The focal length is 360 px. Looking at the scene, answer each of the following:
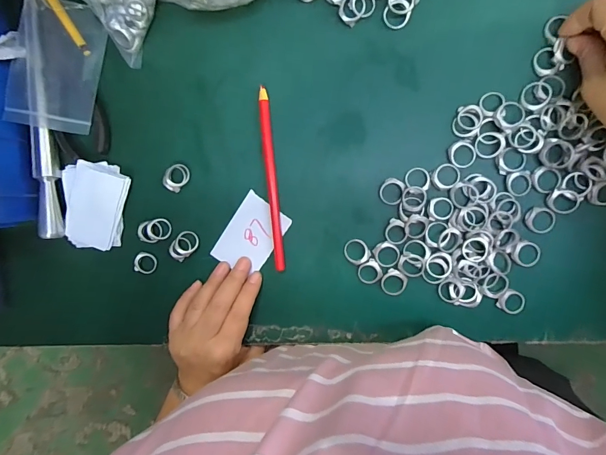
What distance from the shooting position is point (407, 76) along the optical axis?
0.322 metres

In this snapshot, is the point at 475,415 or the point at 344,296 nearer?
the point at 475,415

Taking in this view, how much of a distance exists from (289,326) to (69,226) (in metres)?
0.252

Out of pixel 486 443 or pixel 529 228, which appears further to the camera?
pixel 529 228

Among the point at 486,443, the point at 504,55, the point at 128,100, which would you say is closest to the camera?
the point at 486,443

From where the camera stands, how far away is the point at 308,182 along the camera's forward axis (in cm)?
34.4

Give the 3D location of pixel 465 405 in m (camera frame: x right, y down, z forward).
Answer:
(0.094, 0.103, 0.209)

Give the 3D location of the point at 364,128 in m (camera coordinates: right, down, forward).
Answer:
(0.056, -0.090, 0.330)

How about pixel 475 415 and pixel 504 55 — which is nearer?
pixel 475 415

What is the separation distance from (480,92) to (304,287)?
0.234 m

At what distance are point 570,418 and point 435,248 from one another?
15.0 cm

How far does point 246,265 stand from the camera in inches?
13.84

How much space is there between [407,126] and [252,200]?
0.519ft

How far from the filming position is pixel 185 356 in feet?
1.121

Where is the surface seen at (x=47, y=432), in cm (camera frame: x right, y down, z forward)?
(-97.6, 78.4, 138.8)

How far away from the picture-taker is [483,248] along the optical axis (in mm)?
319

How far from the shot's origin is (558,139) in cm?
30.4

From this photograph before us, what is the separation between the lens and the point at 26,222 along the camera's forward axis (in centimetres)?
40.2

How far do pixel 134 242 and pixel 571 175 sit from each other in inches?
16.16

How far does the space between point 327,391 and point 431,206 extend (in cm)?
18.0

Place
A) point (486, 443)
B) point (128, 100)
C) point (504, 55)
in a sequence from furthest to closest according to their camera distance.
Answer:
point (128, 100)
point (504, 55)
point (486, 443)

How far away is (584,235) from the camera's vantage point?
31.4 cm

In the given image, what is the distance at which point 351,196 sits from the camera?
13.27 inches
